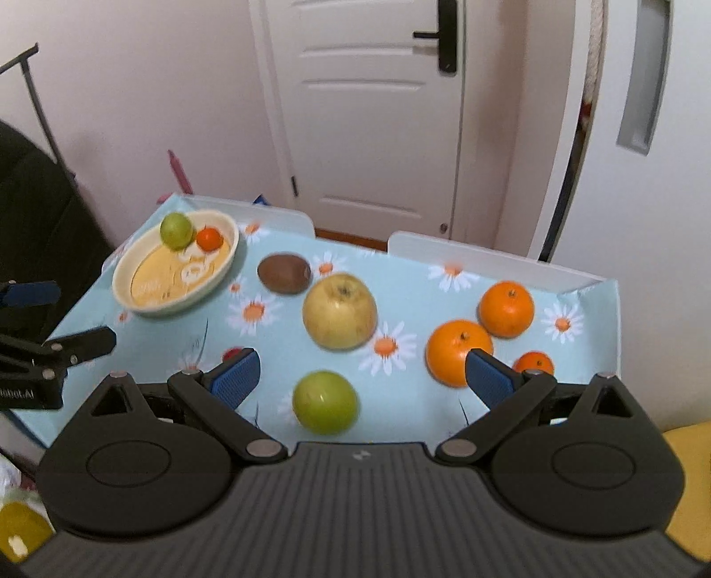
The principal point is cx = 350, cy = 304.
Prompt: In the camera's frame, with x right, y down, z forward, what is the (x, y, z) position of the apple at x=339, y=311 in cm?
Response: -1.8, 3.4, 29.0

